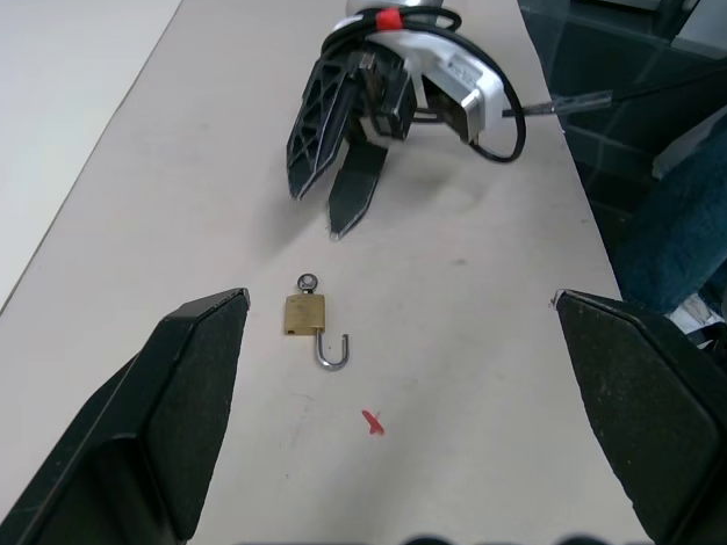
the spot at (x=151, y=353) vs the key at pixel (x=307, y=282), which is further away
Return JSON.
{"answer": "key at pixel (x=307, y=282)"}
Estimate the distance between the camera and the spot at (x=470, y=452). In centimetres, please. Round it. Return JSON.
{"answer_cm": 20}
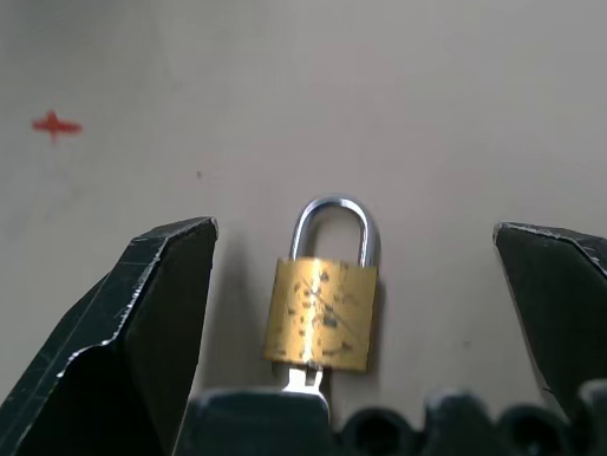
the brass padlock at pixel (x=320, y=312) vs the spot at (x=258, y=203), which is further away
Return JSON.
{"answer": "spot at (x=258, y=203)"}
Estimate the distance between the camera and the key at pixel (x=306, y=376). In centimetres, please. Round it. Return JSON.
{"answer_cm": 10}
